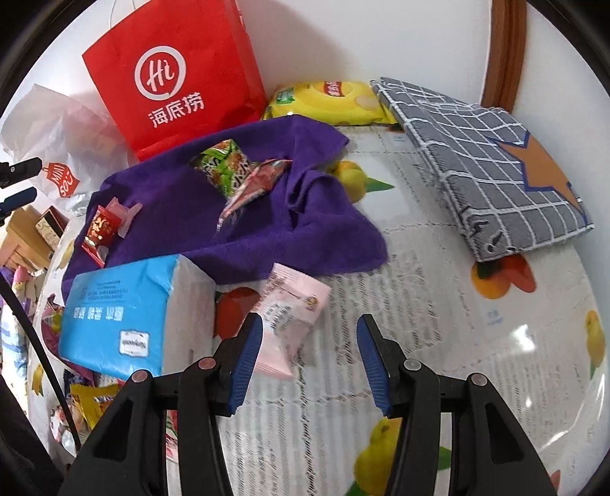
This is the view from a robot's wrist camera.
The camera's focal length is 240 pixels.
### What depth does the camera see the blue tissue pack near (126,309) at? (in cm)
11.3

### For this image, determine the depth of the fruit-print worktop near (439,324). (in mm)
143

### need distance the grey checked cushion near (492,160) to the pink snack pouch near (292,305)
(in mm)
285

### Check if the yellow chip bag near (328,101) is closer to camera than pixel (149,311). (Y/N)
N.

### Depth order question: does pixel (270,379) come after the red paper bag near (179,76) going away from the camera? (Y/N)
N.

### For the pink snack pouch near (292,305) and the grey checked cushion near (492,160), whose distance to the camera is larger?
grey checked cushion

